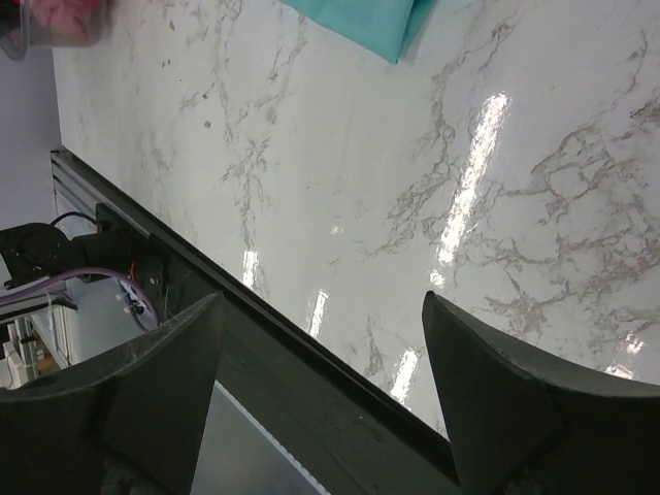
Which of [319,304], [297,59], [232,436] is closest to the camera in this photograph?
[297,59]

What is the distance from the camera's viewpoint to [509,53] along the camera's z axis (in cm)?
20.3

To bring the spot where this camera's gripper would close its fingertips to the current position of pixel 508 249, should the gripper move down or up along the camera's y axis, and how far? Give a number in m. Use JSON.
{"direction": "up", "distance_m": 0.020}

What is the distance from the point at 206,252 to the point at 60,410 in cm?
39.2

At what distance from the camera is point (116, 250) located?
20.44 inches

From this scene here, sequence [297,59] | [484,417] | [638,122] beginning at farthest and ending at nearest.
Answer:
[297,59] → [638,122] → [484,417]

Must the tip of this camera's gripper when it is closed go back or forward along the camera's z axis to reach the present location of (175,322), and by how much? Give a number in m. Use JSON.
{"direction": "back", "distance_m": 0.035}

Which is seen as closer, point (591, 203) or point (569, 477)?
point (569, 477)

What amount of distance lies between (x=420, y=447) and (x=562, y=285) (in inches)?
6.49

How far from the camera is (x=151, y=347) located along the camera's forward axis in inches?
3.73

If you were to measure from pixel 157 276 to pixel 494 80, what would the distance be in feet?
1.458

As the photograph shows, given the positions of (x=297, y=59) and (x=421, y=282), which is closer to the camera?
(x=421, y=282)

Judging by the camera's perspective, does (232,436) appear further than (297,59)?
Yes

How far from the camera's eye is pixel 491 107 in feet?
0.704

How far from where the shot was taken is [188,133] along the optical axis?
1.353 ft

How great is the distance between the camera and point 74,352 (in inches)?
35.48

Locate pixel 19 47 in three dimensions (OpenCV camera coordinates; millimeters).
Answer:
(-357, -232, 462)

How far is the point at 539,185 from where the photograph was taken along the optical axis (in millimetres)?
207

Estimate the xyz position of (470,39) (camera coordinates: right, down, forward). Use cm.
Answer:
(7.6, -11.2, 21.4)

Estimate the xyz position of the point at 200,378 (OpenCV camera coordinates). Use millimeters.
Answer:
(-38, 39, 120)

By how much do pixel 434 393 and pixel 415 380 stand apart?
1.6cm

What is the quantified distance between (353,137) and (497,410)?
224 millimetres

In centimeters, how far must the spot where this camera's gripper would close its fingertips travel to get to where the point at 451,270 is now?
12.9

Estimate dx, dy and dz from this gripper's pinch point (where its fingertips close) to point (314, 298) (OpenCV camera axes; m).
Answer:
(-0.010, 0.021, 0.191)

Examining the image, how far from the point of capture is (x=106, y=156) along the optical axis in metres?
0.561

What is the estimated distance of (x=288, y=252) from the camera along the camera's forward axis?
34.9 cm

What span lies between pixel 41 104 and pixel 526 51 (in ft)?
2.515
